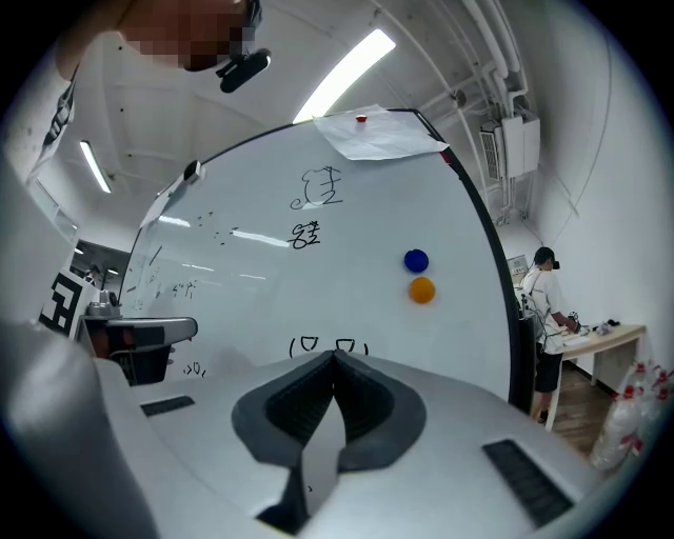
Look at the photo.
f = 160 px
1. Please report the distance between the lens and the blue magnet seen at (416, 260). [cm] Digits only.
17.6
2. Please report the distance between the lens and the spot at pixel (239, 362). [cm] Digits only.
18.0
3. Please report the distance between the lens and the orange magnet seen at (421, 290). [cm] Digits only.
16.5
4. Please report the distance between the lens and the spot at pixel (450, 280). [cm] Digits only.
16.8
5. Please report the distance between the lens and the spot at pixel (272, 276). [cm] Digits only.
21.3
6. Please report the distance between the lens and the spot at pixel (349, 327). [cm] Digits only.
17.3
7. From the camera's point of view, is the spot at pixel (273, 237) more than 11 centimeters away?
Yes.
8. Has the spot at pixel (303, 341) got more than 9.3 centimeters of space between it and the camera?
Yes.
